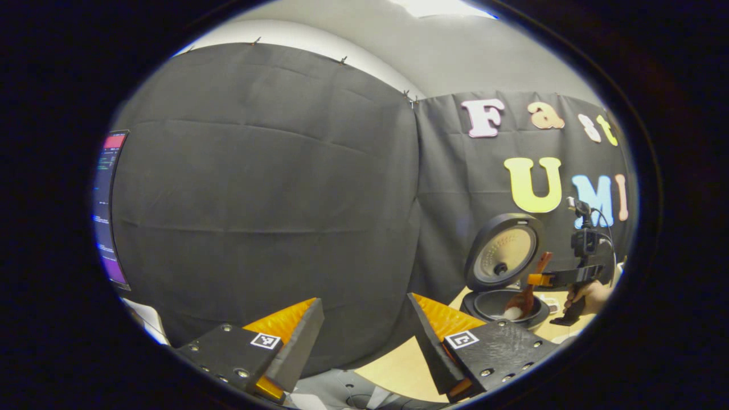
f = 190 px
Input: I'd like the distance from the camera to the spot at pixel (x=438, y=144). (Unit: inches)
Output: around 42 inches
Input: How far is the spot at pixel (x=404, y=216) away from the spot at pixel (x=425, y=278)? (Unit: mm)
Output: around 455 millimeters
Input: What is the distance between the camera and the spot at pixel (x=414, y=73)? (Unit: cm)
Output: around 220 centimeters
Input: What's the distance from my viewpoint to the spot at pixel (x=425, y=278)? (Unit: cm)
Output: around 99 centimeters
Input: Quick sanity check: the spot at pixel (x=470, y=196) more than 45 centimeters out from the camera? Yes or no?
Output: yes
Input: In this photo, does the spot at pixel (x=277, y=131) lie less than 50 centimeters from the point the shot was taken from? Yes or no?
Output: no
